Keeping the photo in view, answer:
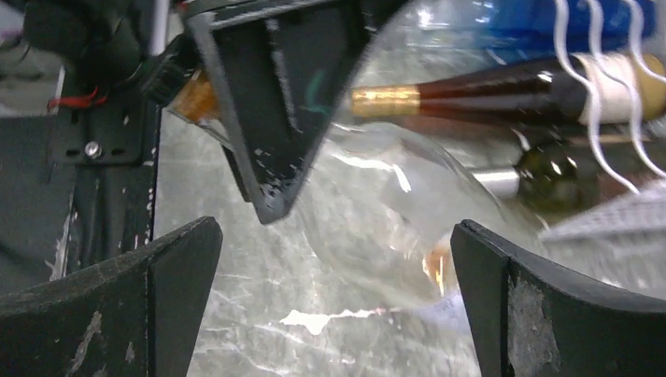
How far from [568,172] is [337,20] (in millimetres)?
285

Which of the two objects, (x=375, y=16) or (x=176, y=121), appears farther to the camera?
(x=176, y=121)

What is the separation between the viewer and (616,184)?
0.32 m

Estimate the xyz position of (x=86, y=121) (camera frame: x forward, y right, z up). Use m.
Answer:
(0.358, -0.214, 0.058)

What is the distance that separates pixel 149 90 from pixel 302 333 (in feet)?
0.80

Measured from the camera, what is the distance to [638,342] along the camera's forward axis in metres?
0.05

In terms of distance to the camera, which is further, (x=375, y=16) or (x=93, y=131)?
(x=93, y=131)

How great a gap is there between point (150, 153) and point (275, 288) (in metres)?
0.16

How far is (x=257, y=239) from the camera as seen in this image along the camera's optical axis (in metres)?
0.35

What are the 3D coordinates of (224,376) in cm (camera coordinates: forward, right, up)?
(31.5, -8.2, -14.3)

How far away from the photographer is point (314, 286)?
0.35m

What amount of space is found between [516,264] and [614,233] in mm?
392

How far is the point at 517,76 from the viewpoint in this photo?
1.225ft

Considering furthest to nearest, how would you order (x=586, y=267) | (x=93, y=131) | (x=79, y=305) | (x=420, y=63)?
(x=420, y=63)
(x=586, y=267)
(x=93, y=131)
(x=79, y=305)

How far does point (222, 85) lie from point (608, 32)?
40.2cm

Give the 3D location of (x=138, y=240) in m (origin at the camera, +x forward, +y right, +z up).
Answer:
(0.340, -0.159, -0.042)

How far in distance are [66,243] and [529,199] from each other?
0.39 metres

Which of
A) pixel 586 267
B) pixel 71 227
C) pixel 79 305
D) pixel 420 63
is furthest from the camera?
pixel 420 63

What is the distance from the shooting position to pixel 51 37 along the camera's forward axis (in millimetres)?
278

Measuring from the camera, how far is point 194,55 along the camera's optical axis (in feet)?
0.47

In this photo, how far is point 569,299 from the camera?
2.85 inches

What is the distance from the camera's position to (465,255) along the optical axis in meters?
0.13
